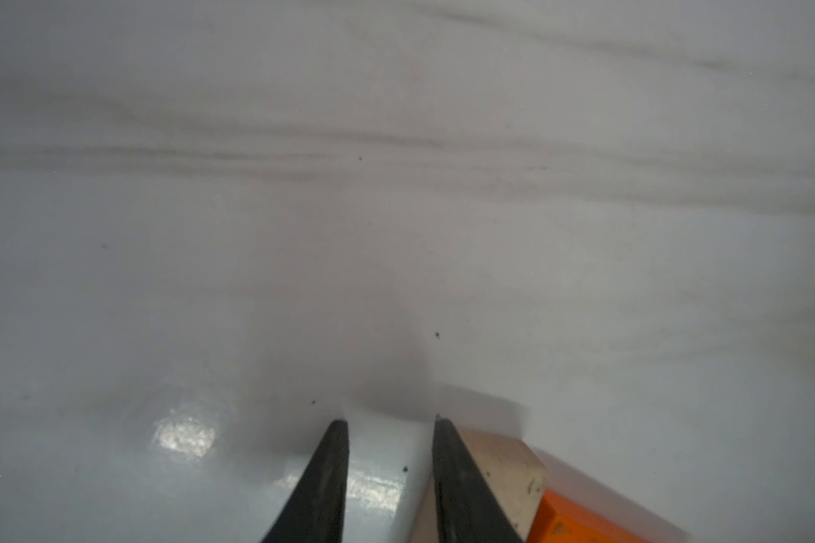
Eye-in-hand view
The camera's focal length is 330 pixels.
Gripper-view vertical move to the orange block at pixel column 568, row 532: Down.
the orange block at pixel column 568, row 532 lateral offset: Right by 5.5 cm.
